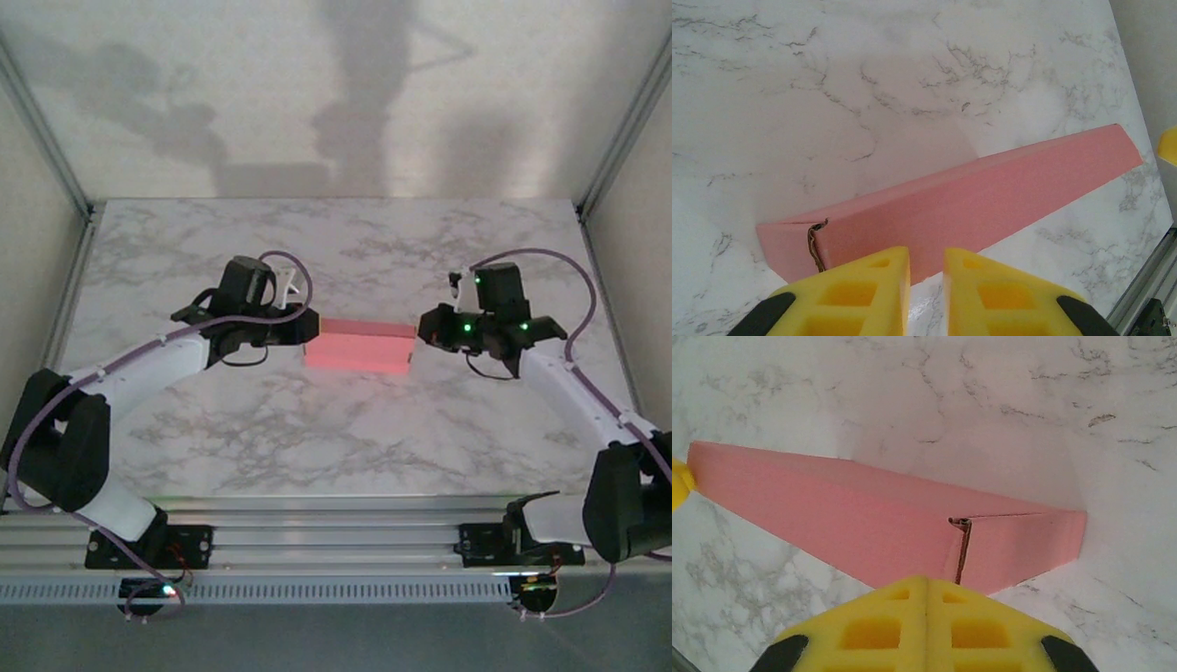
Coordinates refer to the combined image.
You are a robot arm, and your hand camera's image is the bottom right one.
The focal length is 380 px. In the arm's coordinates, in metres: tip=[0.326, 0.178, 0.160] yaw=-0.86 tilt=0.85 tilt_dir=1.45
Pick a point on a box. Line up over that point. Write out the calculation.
Box: at (838, 506)
Going straight down, the gripper lands at: (1004, 575)
Error right in the image ≈ -0.054 m
Error up in the image ≈ 0.023 m
Image right, in the arm's axes = (cos(yaw), sin(yaw)) = (cos(-0.86), sin(-0.86)) = (0.652, -0.758)
Image up, in the arm's axes = (-sin(yaw), cos(yaw)) = (0.758, 0.652)
Move = error right × image right + error up × image up = -0.054 × (0.652, -0.758) + 0.023 × (0.758, 0.652) = (-0.018, 0.056) m
Target = tip + move = (0.326, 0.178) + (-0.018, 0.056) = (0.308, 0.234) m
Length of the move = √((-0.018)² + 0.056²) = 0.059 m
Lined up before the move (within 0.02 m)? 0.059 ≥ 0.02, so no
